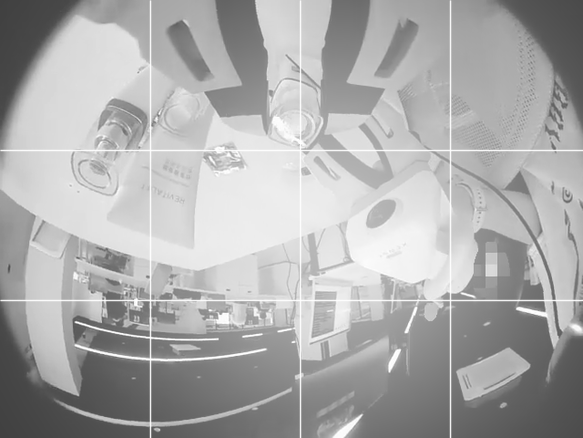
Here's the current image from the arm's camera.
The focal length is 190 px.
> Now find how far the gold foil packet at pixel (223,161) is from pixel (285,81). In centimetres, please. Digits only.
21.8
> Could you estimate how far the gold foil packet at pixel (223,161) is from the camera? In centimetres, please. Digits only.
29.4
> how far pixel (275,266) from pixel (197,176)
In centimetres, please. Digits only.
383.8
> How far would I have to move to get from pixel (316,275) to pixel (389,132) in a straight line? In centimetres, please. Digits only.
56.1
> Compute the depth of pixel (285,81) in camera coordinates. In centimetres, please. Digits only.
10.6
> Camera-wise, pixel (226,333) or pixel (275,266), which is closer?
pixel (275,266)
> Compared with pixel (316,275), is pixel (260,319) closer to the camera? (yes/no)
No.
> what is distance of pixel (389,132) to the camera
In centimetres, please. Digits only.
11.5
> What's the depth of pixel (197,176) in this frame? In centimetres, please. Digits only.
12.3
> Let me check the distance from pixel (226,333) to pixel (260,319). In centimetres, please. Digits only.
121.7
